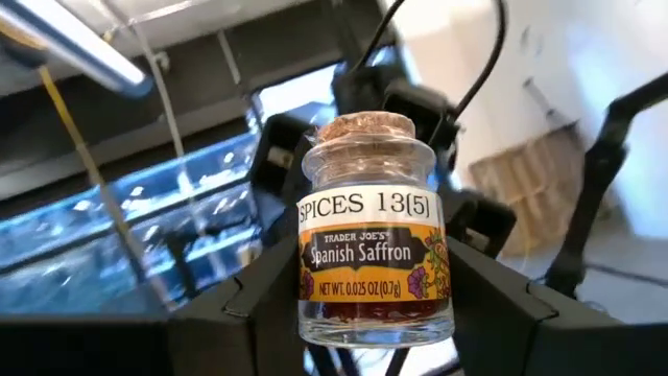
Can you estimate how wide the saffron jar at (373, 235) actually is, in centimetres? About 4 cm across.
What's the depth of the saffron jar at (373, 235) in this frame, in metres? Close to 0.08 m.
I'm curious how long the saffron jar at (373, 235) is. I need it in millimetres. Around 62 mm long.
